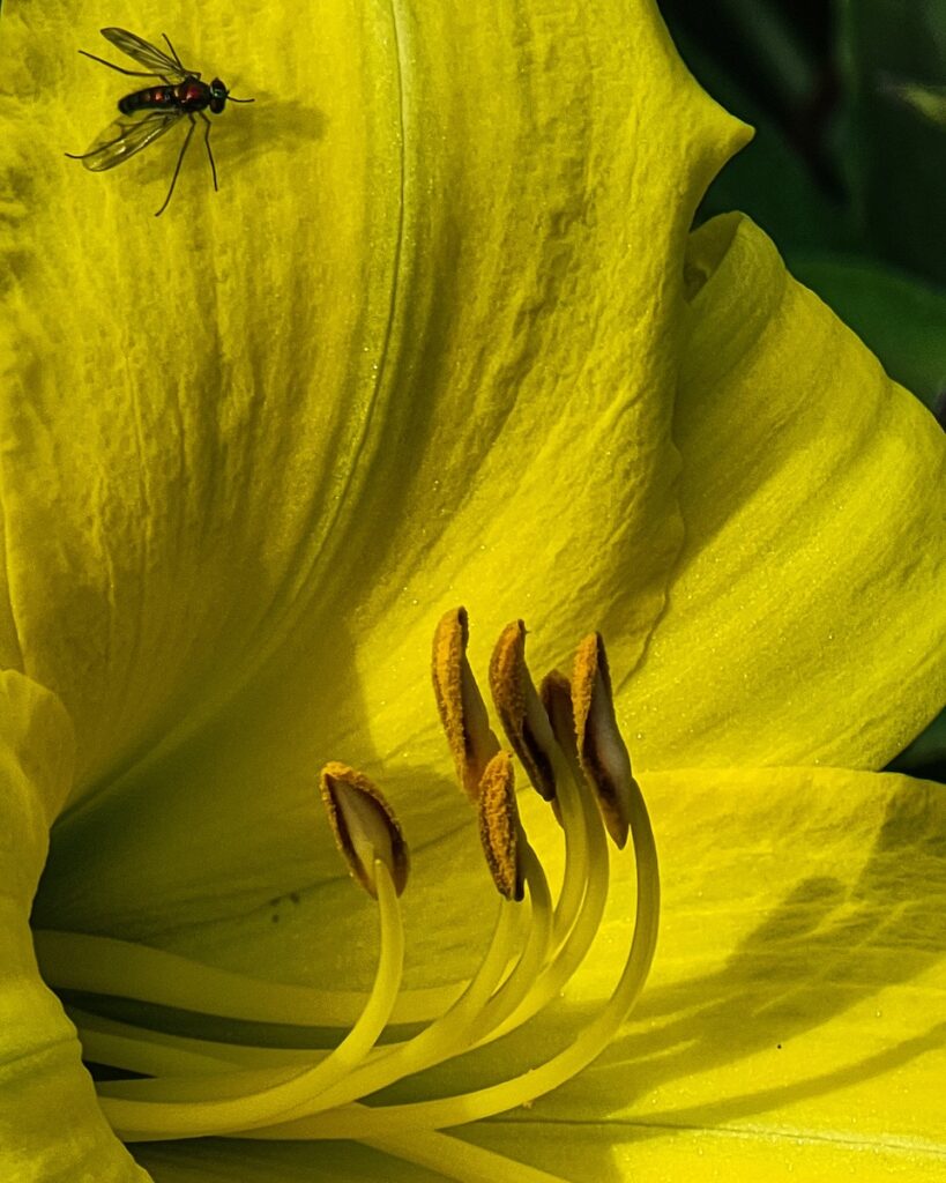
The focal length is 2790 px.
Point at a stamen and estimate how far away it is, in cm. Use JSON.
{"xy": [261, 1088], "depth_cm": 12.3}
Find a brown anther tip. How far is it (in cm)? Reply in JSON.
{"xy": [602, 737], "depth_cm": 12.1}
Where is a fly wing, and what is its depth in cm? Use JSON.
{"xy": [127, 139], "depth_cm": 11.6}
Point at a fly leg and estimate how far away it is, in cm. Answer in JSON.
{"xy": [179, 164], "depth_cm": 11.8}
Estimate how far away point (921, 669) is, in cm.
13.3
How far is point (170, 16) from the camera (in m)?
0.12
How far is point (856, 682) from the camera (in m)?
0.13
